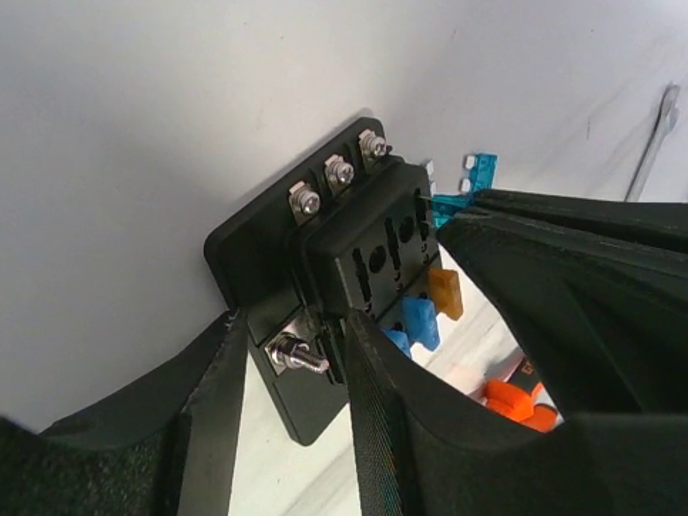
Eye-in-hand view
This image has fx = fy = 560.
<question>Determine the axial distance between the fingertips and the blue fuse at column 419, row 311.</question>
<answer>Approx. 0.9 cm</answer>
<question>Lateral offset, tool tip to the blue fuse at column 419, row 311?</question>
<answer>Right: 4.3 cm</answer>
